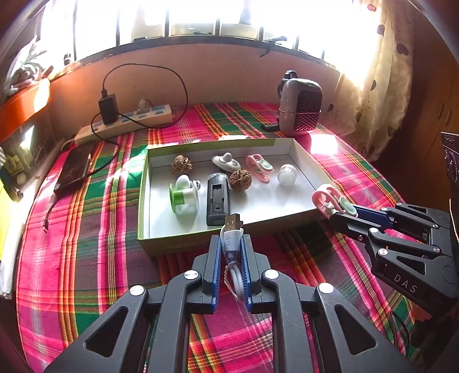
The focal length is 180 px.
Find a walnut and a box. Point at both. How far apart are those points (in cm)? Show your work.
Walnut: pixel (241, 178), depth ≈ 21.9 cm
Box: pixel (271, 207), depth ≈ 21.9 cm
Offset in the image plane ≈ 5.4 cm
Depth offset = 21.9 - 21.9 = 0.0 cm
Total distance = sqrt(offset in the image plane^2 + depth offset^2) = sqrt(5.4^2 + 0.0^2) = 5.4 cm
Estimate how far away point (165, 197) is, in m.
0.21
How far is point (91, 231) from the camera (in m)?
0.17
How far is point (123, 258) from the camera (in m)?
0.15
